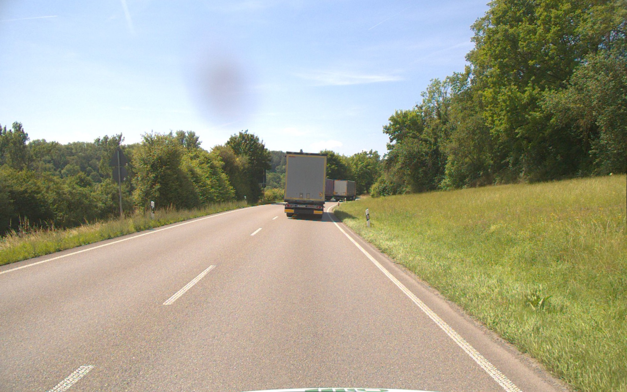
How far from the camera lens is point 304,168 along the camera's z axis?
32.0 m

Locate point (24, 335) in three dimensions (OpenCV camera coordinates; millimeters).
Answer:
(-3105, 1442, 5575)

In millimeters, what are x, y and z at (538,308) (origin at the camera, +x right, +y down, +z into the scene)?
(2609, 1309, 6259)

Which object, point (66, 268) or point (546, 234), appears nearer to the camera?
point (66, 268)

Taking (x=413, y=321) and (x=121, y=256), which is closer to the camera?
(x=413, y=321)

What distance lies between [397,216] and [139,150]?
55.9 feet

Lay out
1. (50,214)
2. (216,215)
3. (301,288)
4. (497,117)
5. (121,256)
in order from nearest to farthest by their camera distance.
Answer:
(301,288) → (121,256) → (216,215) → (497,117) → (50,214)

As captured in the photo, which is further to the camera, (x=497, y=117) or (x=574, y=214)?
(x=497, y=117)

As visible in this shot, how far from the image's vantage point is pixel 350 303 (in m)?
7.53

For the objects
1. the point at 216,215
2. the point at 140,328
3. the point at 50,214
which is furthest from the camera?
the point at 50,214

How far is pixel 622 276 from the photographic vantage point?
27.7ft

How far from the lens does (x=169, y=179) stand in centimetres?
3325

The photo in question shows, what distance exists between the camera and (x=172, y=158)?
35350mm

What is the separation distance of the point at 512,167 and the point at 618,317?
44379 millimetres

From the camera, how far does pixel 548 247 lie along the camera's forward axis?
11575 mm

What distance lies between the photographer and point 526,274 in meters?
10.3

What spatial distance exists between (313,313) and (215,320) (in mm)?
1258

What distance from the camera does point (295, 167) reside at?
3197 centimetres

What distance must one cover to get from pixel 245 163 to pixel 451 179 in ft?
80.8

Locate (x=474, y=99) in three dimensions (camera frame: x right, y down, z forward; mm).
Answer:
(15745, -8970, 53251)

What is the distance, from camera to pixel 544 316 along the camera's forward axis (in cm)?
586

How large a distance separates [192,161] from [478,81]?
96.0ft

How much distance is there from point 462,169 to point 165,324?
194 ft
